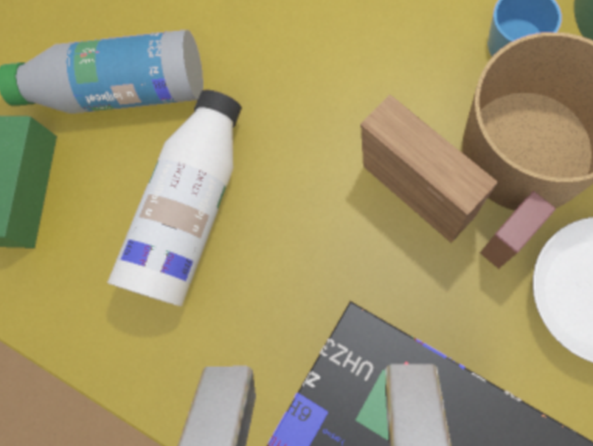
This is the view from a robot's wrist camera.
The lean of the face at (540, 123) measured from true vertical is 90°.
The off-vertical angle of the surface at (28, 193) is 0°.
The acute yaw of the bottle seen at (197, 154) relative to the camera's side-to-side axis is 72°.
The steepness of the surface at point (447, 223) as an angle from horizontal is 90°.
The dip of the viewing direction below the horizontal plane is 74°.
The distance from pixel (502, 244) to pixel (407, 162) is 7.5 centimetres.
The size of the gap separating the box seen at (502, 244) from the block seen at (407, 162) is 1.8 centimetres.
